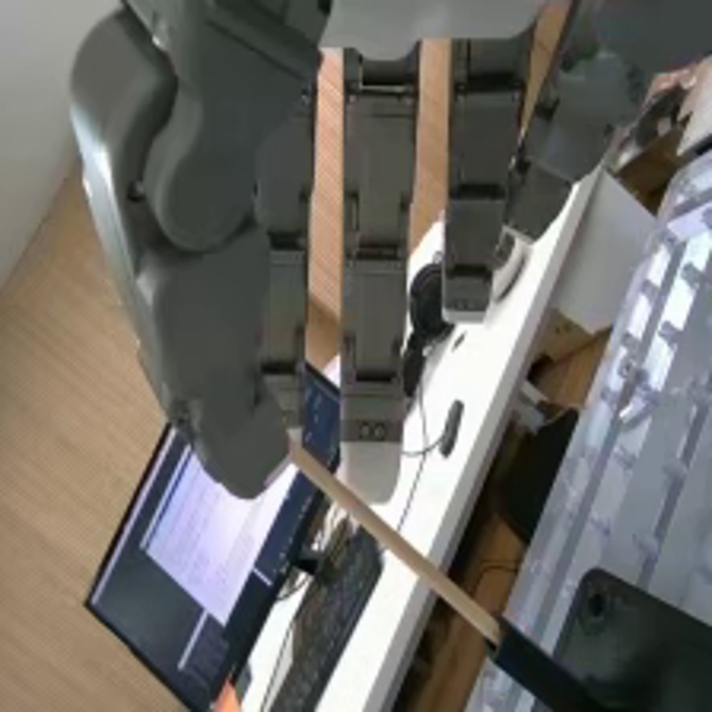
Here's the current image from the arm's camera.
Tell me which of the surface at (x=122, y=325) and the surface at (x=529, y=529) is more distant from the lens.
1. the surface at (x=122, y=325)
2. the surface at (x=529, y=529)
1
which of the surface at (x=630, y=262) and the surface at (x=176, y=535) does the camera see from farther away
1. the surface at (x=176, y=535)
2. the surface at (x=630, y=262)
1
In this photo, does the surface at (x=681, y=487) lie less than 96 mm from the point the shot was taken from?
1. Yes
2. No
2
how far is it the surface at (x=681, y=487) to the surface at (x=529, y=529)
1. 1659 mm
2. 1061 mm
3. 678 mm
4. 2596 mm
3
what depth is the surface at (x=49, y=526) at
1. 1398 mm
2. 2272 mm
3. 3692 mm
2
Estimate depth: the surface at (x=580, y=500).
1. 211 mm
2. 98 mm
1
